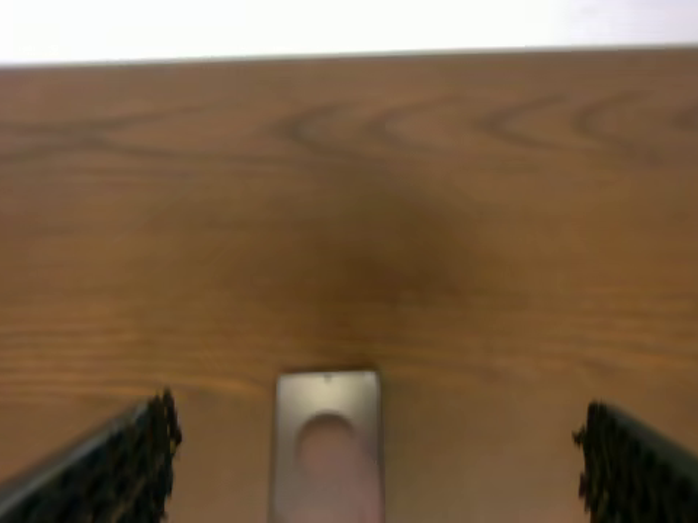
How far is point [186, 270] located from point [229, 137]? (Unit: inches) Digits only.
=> 6.0
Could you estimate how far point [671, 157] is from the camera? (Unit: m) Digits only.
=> 0.449
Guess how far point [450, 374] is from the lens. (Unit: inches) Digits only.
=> 14.3
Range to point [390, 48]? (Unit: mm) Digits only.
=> 495
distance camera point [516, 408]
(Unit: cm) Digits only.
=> 34.7
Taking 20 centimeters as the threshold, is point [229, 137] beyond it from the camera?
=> Yes
